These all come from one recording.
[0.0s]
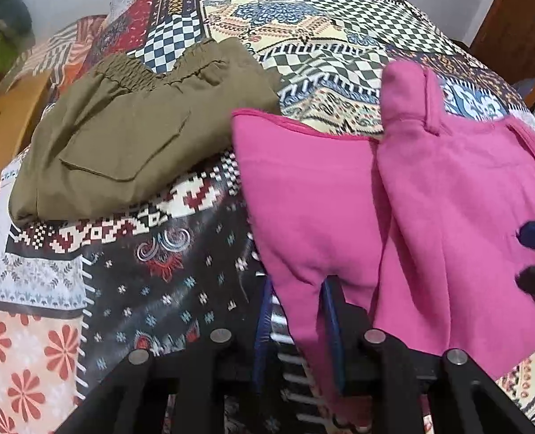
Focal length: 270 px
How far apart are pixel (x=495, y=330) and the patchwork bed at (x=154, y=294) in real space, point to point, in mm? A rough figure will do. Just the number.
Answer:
187
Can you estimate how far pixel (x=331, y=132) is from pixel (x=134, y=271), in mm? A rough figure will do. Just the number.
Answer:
168
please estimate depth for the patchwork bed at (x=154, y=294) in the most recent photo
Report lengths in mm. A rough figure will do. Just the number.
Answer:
157
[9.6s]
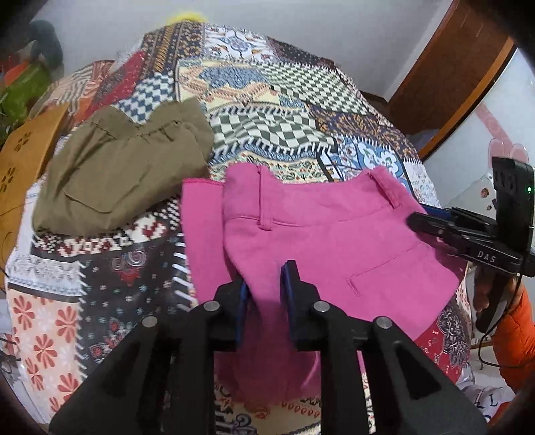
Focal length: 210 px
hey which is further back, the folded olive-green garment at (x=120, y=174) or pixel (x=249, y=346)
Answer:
folded olive-green garment at (x=120, y=174)
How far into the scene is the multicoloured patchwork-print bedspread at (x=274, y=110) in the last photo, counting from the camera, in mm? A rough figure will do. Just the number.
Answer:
296
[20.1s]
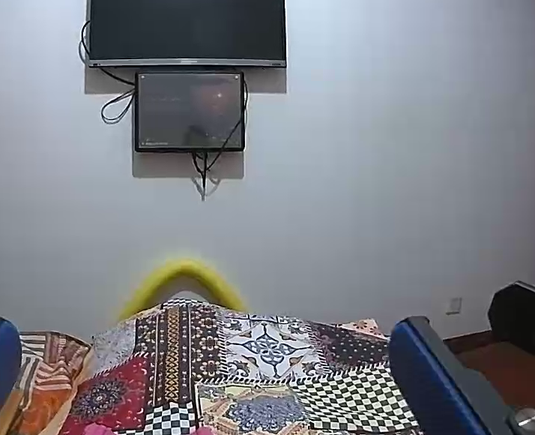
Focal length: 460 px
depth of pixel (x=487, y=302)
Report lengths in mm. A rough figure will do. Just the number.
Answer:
2132
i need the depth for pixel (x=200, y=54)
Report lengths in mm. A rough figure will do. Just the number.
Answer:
1577
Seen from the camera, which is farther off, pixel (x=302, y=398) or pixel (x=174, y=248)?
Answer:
pixel (x=174, y=248)
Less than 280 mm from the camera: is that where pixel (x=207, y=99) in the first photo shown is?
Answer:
Yep.
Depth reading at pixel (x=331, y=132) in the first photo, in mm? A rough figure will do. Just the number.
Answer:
185
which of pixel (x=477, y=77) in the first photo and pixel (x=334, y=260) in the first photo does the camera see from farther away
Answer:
pixel (x=477, y=77) in the first photo
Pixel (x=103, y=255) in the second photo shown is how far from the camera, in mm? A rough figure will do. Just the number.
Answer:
162
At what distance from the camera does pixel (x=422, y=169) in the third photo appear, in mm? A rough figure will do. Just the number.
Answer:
1926
